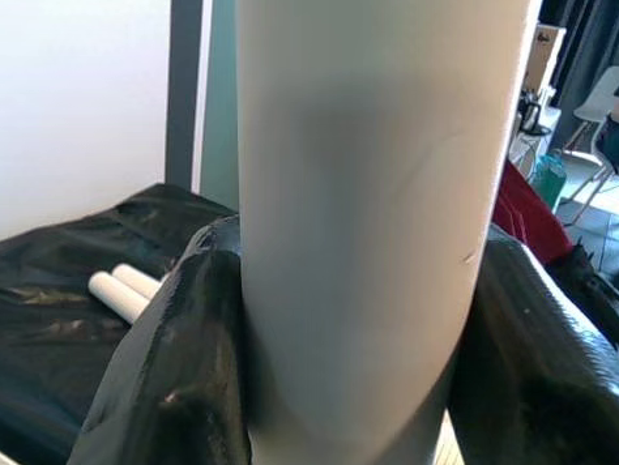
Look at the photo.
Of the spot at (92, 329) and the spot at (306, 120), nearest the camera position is the spot at (306, 120).
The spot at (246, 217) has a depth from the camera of 6.5cm.
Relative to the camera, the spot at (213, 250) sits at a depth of 7.6cm.
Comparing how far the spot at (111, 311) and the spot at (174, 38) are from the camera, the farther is the spot at (174, 38).
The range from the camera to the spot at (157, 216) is 76.3cm.
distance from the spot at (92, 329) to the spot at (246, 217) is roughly 49.4cm
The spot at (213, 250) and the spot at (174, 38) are 86.3cm apart.
